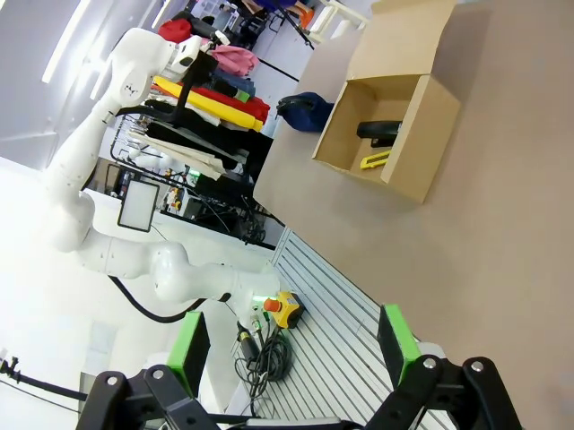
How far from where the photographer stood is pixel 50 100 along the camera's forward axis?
2.76 metres

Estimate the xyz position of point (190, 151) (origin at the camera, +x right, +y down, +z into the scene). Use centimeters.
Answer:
(-61.0, -44.5, 196.8)

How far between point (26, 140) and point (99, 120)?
9.965ft

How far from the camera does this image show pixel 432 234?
442mm

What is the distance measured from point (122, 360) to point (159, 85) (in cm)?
185.6

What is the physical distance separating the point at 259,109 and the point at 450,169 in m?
1.72

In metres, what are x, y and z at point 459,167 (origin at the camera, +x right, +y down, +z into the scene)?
(0.253, -0.081, 0.426)

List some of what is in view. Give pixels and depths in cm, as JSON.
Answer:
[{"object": "stapler", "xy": [378, 132], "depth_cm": 55.7}, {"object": "box", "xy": [422, 135], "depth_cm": 43.2}]

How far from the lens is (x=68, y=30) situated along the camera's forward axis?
2327 millimetres

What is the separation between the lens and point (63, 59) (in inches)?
101.62

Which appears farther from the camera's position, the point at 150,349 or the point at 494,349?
the point at 150,349

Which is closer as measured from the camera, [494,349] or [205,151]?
[494,349]

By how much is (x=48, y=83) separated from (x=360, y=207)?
353.9 cm

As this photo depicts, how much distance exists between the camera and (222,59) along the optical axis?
1.90 meters

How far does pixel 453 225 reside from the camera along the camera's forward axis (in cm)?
41.4

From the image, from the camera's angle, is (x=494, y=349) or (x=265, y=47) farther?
(x=265, y=47)

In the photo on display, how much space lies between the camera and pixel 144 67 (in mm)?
593

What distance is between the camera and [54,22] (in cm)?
196.2
